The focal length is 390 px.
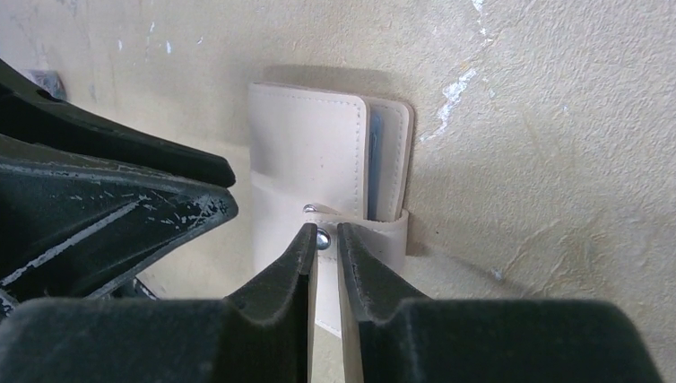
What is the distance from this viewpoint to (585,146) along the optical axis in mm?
110

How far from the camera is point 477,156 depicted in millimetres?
131

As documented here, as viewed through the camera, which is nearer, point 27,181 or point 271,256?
point 27,181

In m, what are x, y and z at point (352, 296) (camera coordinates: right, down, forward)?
(0.003, 0.022, 0.082)

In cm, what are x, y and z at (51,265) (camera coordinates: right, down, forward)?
(-10.4, 2.7, 13.9)

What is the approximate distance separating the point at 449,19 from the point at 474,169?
49 mm

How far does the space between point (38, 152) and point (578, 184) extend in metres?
0.166

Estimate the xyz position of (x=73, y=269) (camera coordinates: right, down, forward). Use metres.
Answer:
(-0.099, 0.029, 0.143)

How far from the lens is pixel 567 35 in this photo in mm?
106

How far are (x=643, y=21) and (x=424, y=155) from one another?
0.231 ft

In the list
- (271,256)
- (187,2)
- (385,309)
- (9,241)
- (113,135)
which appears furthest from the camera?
(187,2)

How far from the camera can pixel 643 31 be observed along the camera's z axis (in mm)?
96

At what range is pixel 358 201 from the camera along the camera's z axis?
0.145m

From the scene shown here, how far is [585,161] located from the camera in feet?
0.364

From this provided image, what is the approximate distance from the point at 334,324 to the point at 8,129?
0.519ft

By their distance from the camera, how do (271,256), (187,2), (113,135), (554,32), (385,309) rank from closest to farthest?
(385,309) → (554,32) → (113,135) → (271,256) → (187,2)

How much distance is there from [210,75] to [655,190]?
0.203 metres

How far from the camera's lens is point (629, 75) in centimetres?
10.0

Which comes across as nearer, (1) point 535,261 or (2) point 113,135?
(1) point 535,261

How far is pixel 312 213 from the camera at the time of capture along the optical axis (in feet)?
0.519

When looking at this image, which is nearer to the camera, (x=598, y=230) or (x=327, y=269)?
(x=598, y=230)

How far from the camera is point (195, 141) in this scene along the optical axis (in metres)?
0.244

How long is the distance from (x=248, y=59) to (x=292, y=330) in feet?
0.516
